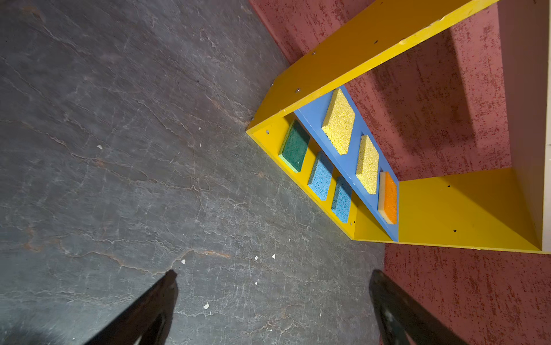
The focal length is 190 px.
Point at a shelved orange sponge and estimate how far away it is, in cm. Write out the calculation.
Pixel: (387, 207)
Edge pixels: (387, 172), (387, 222)
Size in the image = 222 - 172 = 50 px
Actual size ≈ 12.8 cm
Depth = focal length × actual size / size in the image = 190 × 12.8 / 50 = 48.6 cm
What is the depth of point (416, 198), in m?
0.593
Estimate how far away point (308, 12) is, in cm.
50.2
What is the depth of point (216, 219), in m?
0.350
